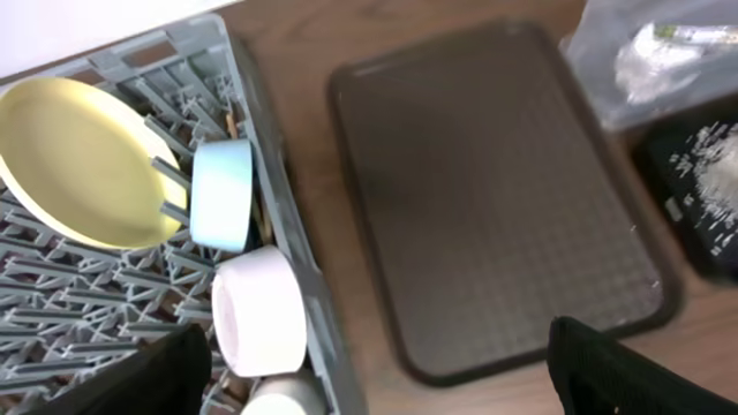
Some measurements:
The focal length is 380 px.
Considering the light-blue bowl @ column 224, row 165 and the yellow plate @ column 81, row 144, the one nearest the gripper tips turns out to be the light-blue bowl.
